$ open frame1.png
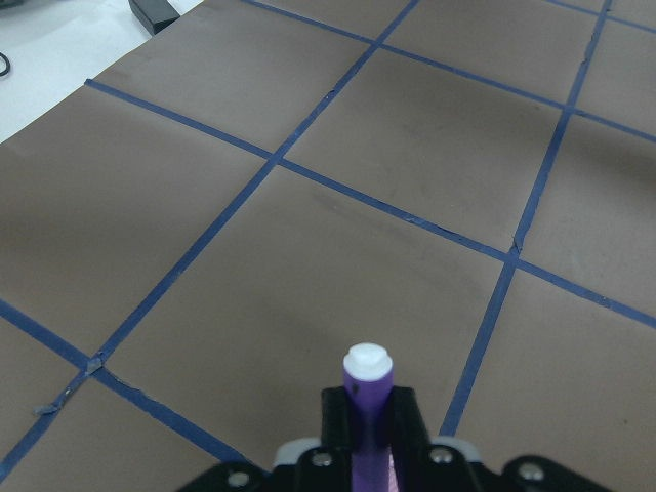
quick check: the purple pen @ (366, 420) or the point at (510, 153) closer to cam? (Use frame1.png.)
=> The purple pen @ (366, 420)
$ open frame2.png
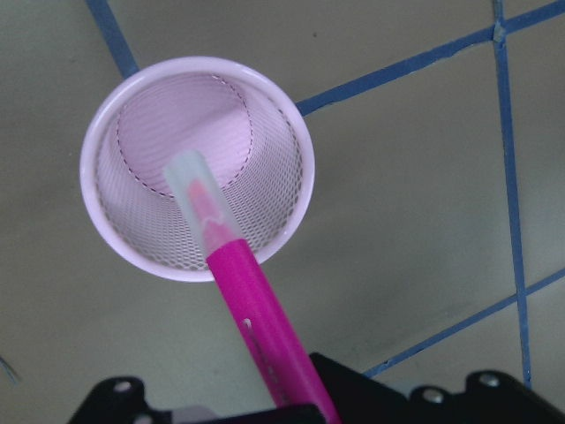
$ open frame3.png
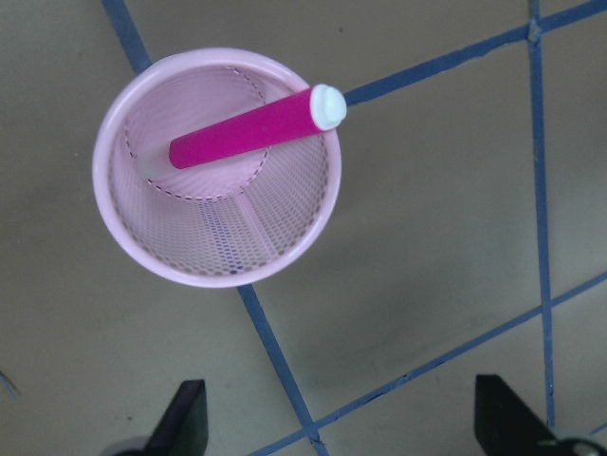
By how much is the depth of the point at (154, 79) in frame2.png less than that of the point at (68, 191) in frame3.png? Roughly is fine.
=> 10 centimeters
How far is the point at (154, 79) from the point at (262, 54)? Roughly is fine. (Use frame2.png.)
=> 12 centimeters
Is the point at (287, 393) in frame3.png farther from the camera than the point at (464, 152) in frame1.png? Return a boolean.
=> False
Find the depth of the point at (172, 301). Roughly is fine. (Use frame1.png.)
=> 37 centimeters
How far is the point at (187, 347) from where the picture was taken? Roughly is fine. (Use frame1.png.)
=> 35 centimeters
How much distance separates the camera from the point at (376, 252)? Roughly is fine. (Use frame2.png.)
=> 32 centimeters
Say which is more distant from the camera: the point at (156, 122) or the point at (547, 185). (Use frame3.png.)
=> The point at (547, 185)
